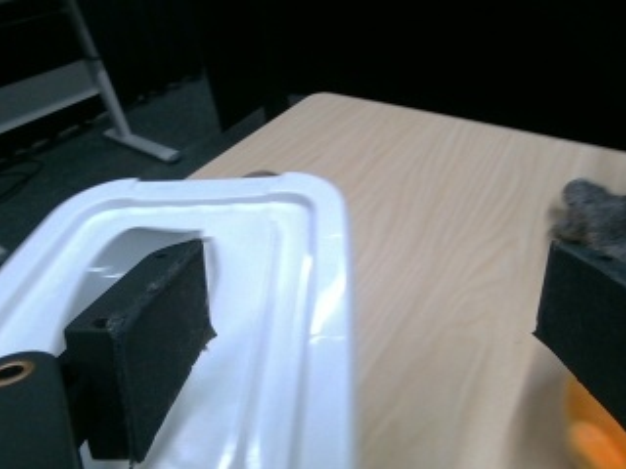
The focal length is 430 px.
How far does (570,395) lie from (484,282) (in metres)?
0.139

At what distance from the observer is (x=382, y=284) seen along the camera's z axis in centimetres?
36.1

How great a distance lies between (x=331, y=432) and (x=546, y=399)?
0.204m

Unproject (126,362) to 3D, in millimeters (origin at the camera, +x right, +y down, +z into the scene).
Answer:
(-28, 19, 66)

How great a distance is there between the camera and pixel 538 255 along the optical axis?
369 mm

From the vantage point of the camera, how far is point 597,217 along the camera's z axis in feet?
1.074

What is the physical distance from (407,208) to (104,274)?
0.298 metres

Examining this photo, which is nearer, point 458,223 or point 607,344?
point 607,344

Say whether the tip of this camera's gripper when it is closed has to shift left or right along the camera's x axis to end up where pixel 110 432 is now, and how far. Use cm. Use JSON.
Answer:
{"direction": "left", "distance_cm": 4.8}

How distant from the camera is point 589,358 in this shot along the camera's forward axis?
81mm

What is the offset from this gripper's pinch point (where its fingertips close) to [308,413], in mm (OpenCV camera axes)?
(-17, 54, 32)

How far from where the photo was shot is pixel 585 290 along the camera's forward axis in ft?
0.270

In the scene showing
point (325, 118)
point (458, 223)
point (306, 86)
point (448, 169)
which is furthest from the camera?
point (306, 86)

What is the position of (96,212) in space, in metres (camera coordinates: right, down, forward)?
(-0.124, -0.013, 0.251)

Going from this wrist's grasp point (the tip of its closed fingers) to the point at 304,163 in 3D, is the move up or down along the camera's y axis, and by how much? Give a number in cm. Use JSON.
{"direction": "up", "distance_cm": 9.5}

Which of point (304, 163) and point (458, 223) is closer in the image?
point (458, 223)

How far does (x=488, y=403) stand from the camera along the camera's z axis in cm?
27.4

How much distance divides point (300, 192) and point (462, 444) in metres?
0.184

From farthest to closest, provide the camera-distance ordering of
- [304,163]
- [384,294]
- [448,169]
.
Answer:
[304,163]
[448,169]
[384,294]

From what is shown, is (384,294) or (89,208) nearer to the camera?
(89,208)

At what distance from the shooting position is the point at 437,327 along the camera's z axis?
1.059 ft

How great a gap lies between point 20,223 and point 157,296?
1.937 metres

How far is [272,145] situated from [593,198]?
37.0 centimetres

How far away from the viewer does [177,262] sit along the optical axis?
0.087 metres

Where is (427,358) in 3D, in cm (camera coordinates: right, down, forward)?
(8.3, 9.0, 30.4)

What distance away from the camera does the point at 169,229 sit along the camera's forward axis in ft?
0.780

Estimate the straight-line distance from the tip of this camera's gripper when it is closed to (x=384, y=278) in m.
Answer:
0.259
